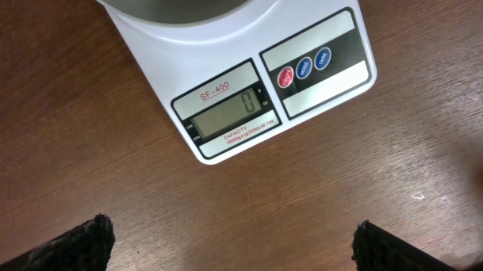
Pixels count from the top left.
Distance and direction, both horizontal and vertical, from the gripper's aim to the scale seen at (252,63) (m)? Return JSON. Positive means left and down.

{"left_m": -0.011, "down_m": -0.042}

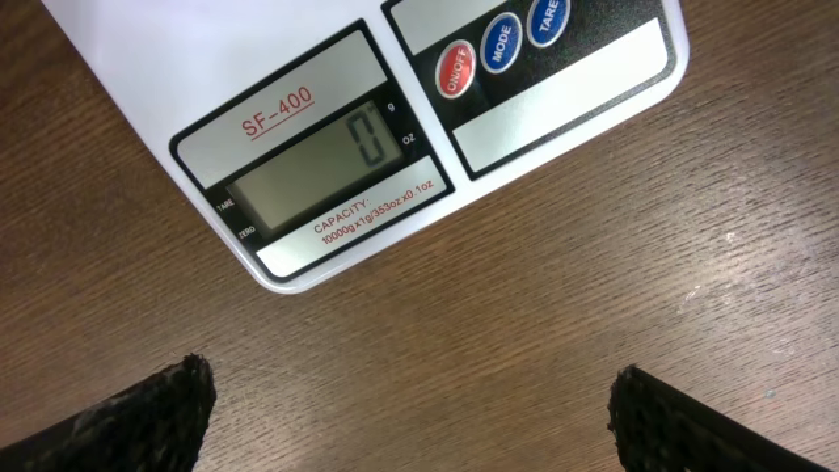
Distance and direction, both horizontal and vertical, from the gripper's aim to the scale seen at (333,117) (m)? Return JSON. Use signs: + is left and down.

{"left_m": 0.025, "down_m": -0.049}

